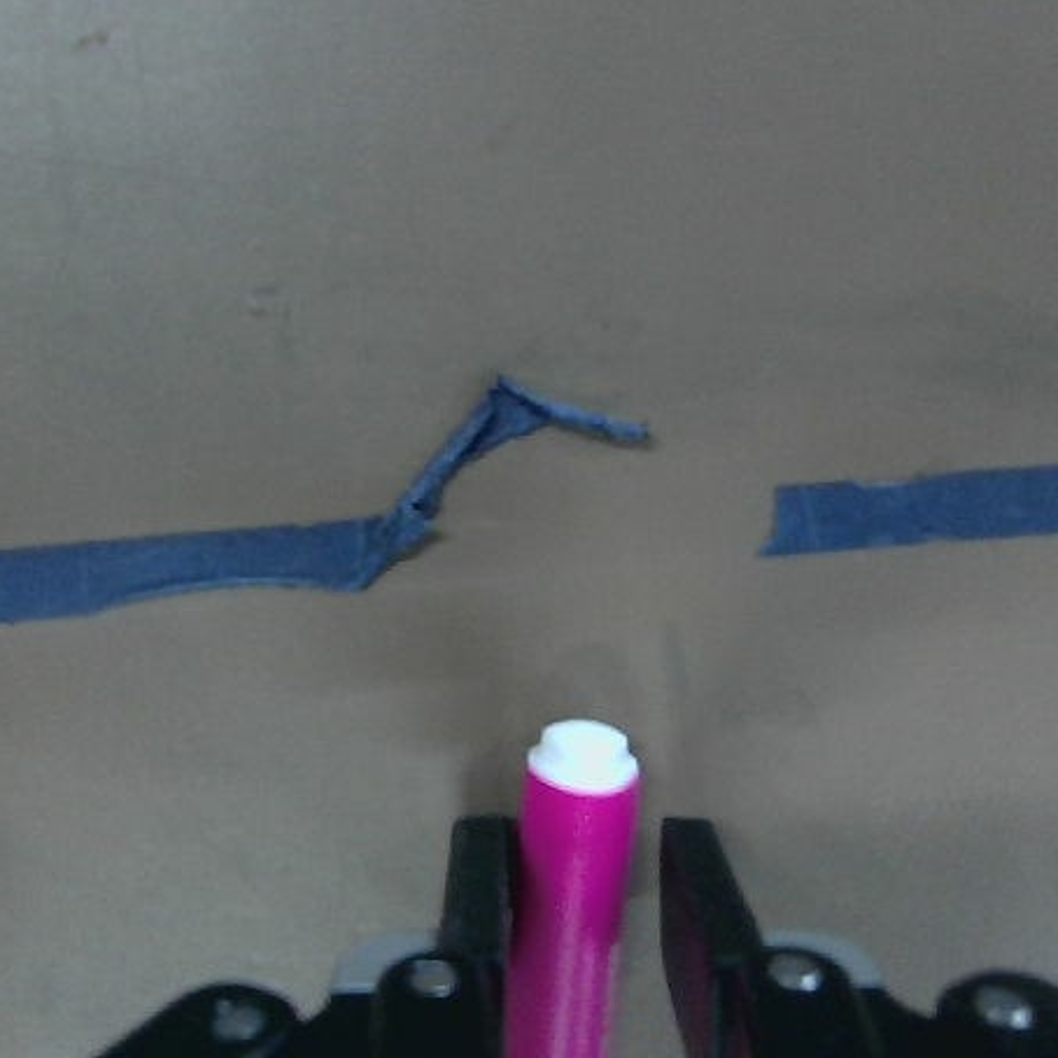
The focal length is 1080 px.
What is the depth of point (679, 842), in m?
0.150
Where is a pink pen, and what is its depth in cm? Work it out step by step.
Location: (579, 814)
Endpoints: (521, 886), (623, 895)
Apparent size = √((623 - 521)² + (895 - 886)²) = 102 px
Physical size ≈ 1.4 cm
Distance from the camera = focal length · physical size / apparent size = 1080 · 1.4 / 102 = 14.8 cm
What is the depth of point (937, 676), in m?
0.159
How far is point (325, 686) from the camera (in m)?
0.152
